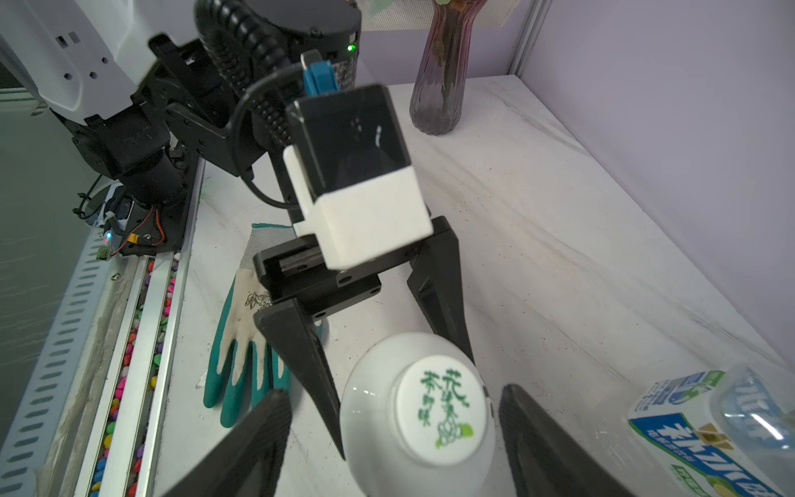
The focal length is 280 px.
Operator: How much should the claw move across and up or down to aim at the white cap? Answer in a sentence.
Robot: The planar move that aligns the end effector with the white cap is 14 mm to the right and 7 mm up.
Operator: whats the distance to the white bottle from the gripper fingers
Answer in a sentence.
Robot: The gap from the gripper tips to the white bottle is around 11 mm.
